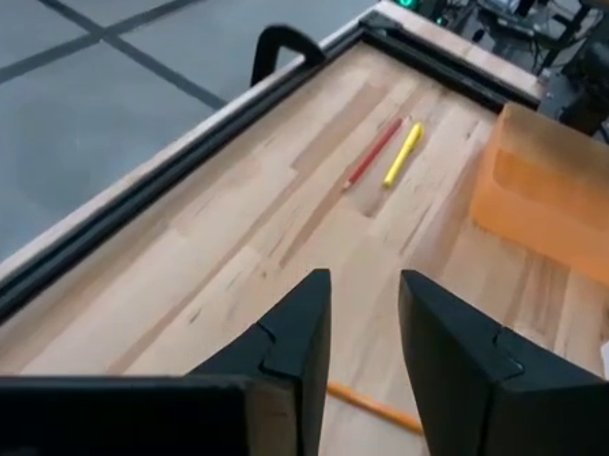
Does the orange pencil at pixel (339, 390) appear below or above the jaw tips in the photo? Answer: below
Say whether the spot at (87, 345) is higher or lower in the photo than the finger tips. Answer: lower
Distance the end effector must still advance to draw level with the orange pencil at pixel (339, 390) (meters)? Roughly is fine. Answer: 0.19 m
